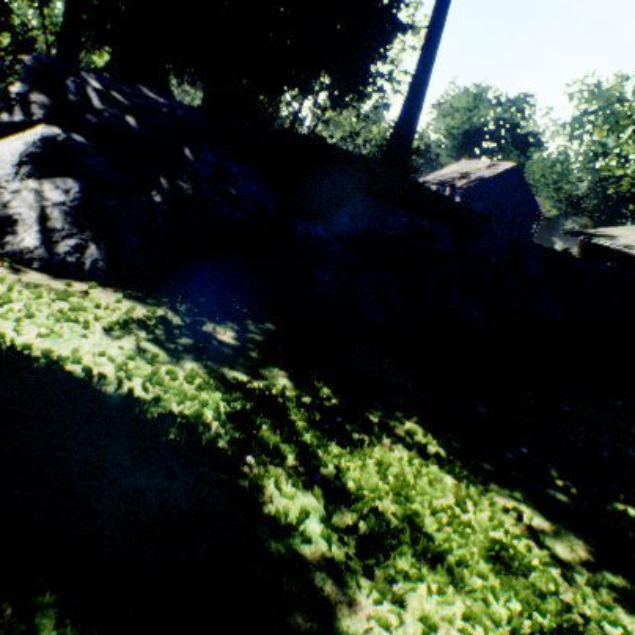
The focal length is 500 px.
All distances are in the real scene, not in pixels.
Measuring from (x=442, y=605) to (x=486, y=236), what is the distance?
37.1ft

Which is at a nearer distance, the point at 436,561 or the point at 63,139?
the point at 436,561

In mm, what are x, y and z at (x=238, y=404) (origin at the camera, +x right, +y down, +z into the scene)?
(-761, 791, 4854)

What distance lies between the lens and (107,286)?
680 centimetres

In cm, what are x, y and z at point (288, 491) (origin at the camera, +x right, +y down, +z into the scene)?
(-22, 120, 378)

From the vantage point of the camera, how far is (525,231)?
60.3 meters

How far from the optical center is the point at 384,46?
1132 inches

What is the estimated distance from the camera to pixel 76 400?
3.97 metres

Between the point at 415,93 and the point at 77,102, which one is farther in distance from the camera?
the point at 415,93

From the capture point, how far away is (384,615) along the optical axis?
3067 millimetres

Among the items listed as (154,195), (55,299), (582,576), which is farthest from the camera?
(154,195)

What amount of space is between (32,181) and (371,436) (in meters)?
5.83

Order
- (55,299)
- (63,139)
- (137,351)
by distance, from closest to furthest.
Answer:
1. (137,351)
2. (55,299)
3. (63,139)

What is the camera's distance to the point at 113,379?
454cm

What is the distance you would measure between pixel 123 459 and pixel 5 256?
14.8 feet

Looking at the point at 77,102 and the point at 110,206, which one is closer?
the point at 110,206

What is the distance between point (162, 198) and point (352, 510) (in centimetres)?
596

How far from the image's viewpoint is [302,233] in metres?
8.70

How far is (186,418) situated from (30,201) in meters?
4.59

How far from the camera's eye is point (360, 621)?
304 centimetres

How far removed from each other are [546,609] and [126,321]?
15.1 feet

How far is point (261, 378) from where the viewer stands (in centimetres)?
563

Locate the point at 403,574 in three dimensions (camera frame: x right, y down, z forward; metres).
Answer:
(0.52, 1.57, 3.46)
